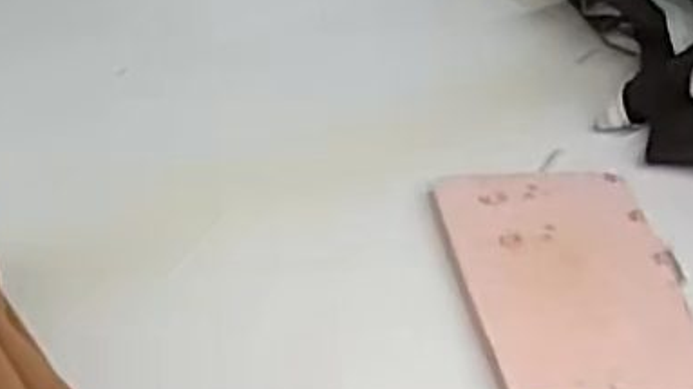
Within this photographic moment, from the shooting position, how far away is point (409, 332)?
0.546m

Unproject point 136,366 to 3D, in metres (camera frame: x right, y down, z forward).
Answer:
(-0.096, 0.079, 0.511)

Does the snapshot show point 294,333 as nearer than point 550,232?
Yes

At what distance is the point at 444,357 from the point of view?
20.95 inches

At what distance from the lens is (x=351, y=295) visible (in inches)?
22.39

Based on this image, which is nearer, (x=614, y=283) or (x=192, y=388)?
(x=192, y=388)

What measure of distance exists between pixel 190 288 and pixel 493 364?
159 mm

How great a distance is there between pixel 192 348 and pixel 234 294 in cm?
4.8

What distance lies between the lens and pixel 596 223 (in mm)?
613

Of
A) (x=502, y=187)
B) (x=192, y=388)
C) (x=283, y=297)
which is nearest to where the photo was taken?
(x=192, y=388)

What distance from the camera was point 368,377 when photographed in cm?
52.0

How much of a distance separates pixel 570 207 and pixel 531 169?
2.39 inches

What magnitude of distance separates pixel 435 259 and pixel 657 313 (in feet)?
0.383

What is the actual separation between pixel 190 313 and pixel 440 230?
146 mm

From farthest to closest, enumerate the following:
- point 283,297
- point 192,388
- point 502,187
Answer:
point 502,187
point 283,297
point 192,388

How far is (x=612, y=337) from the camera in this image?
0.539 m

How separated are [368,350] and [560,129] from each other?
26.6 cm

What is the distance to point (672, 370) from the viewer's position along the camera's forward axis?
0.526m

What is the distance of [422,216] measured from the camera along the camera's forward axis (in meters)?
0.630

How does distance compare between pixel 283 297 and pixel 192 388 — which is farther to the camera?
pixel 283 297

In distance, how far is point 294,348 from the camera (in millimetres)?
534

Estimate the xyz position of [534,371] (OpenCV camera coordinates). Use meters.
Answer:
(0.088, 0.083, 0.519)

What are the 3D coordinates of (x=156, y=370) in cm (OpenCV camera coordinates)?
(-8.7, 8.0, 51.0)
